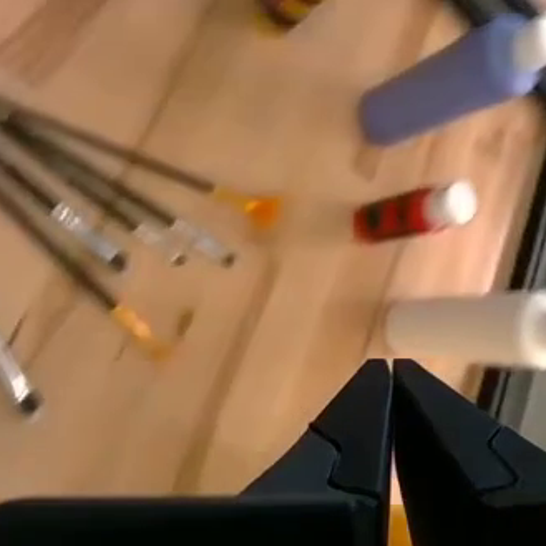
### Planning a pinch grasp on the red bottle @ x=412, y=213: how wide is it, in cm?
3 cm

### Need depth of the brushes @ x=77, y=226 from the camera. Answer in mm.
310 mm

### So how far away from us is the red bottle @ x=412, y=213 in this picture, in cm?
37 cm

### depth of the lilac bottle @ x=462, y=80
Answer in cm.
35 cm

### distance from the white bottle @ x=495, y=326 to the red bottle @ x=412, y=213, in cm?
9 cm

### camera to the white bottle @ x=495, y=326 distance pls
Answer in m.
0.35 m

